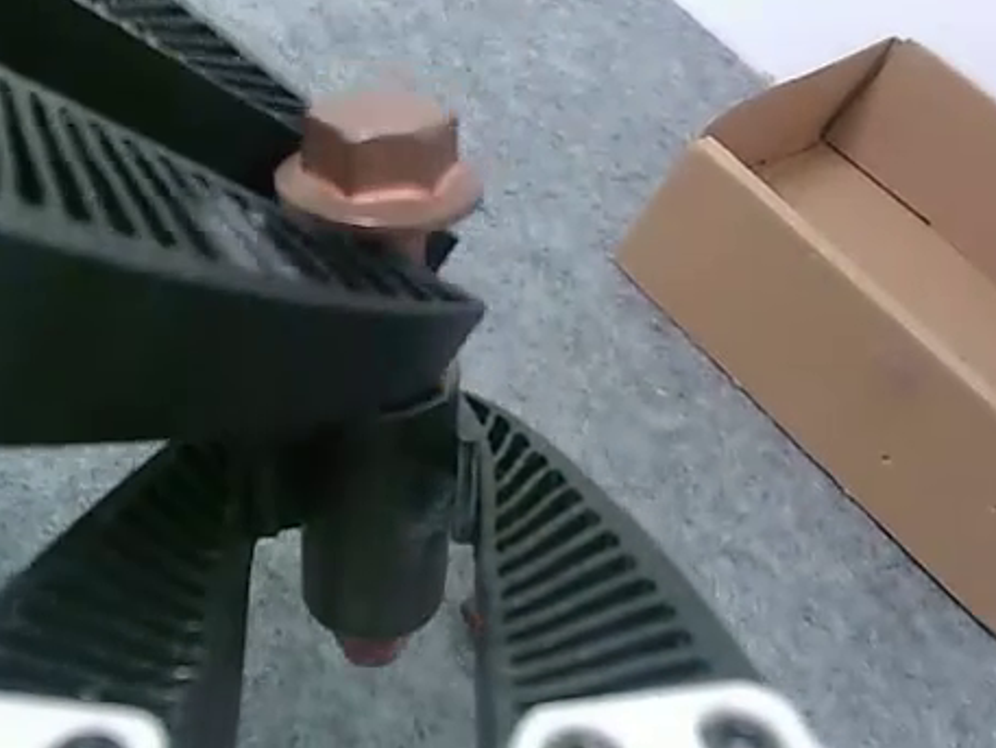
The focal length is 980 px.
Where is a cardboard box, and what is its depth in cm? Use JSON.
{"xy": [872, 243], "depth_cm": 45.6}
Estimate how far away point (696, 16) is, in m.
0.55
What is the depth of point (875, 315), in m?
0.32
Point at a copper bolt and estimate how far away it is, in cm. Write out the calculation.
Position in the image: (378, 166)
Endpoints: (305, 131), (479, 200)
Size in pixels = sqrt((479 - 305)^2 + (200 - 131)^2) = 187 px
Real size: about 2.0 cm
Depth = focal length * real size / size in pixels = 980 * 2.0 / 187 = 10.5 cm
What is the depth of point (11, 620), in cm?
8.0
